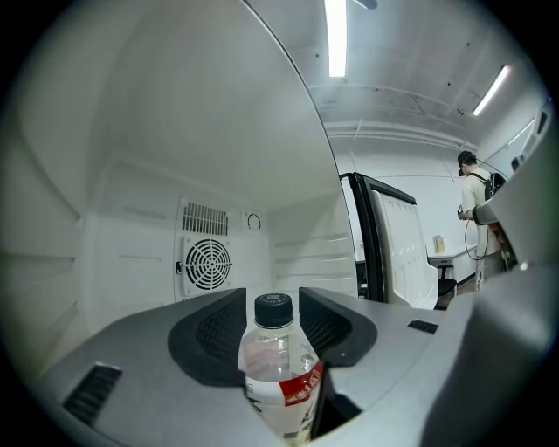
In this image, the depth of the round fan grille @ 208,263 is roughly 19.5 centimeters.
In this image, the depth of the spot at 308,255 is roughly 29.2 centimeters.
The spot at 169,228 lies at roughly 15.7 centimeters from the camera.
